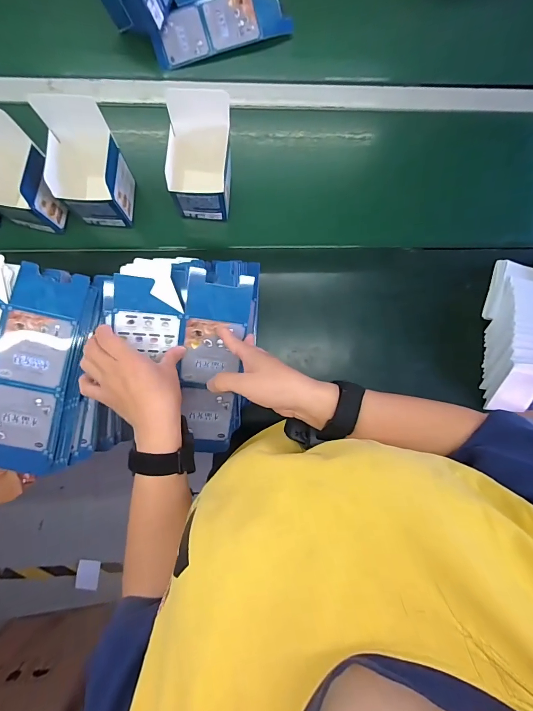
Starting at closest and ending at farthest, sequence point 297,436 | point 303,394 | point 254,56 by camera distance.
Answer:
1. point 303,394
2. point 297,436
3. point 254,56

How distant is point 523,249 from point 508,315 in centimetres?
14.5

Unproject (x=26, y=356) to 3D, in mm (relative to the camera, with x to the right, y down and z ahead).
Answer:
(-289, 1, 425)

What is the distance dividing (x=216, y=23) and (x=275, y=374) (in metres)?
0.62

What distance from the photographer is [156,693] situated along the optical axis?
20.8 centimetres

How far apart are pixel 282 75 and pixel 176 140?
273 millimetres

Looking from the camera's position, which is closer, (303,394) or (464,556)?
(464,556)

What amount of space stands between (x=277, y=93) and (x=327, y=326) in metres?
0.41

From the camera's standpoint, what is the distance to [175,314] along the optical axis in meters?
0.43

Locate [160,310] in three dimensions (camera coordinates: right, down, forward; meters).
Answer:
(-0.126, -0.053, 0.420)

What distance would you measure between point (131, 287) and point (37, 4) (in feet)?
3.28

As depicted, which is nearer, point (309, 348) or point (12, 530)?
point (309, 348)

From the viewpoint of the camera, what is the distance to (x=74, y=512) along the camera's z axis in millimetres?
1226

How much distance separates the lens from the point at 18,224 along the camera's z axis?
22.58 inches

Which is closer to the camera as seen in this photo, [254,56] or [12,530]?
[254,56]

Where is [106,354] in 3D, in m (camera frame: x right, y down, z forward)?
(-0.167, -0.001, 0.370)

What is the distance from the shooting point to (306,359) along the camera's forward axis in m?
0.61

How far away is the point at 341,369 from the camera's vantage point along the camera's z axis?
24.40 inches

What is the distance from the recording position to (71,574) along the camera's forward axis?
1.21 metres

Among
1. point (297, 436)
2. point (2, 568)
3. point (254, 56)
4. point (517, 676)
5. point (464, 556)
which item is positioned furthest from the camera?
point (2, 568)

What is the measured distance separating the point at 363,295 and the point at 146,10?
55.3cm

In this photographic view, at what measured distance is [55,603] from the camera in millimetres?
1191

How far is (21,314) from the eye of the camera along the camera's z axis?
1.385 ft
